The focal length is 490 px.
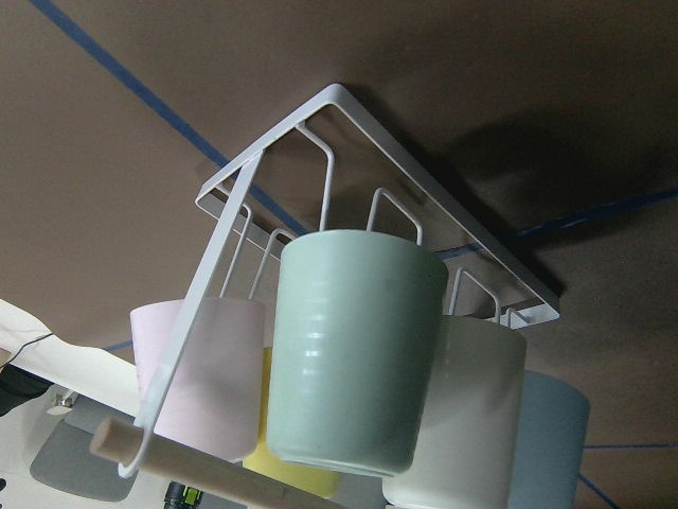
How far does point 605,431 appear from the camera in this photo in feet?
1.751

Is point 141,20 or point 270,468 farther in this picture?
point 270,468

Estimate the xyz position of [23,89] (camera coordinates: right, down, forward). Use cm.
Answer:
(-18.3, -9.7, 28.4)

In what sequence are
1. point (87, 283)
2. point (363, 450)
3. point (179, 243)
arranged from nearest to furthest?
point (363, 450) < point (179, 243) < point (87, 283)

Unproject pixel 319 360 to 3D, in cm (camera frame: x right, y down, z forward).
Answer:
(-0.7, 3.7, 18.0)

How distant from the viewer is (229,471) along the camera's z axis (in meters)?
0.208

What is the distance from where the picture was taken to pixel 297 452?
173 millimetres

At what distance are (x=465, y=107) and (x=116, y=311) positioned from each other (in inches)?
16.63

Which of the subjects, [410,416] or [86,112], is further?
[86,112]

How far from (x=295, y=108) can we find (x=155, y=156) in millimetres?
106

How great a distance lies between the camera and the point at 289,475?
284 mm

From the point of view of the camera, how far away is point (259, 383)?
0.917 ft

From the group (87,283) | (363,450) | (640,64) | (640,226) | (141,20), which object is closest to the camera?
(363,450)

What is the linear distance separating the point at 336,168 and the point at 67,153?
0.181 m

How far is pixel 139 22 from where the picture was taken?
0.235 metres

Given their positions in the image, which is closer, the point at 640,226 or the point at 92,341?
the point at 640,226

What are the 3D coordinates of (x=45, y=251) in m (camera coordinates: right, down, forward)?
(-0.262, -0.005, 0.438)

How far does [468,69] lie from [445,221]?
10.7 centimetres

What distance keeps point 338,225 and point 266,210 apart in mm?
50

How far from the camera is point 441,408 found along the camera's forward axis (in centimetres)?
22.0

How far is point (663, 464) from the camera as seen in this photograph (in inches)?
22.98

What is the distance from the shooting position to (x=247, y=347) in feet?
0.887

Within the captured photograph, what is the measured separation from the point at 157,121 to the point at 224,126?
4.1cm
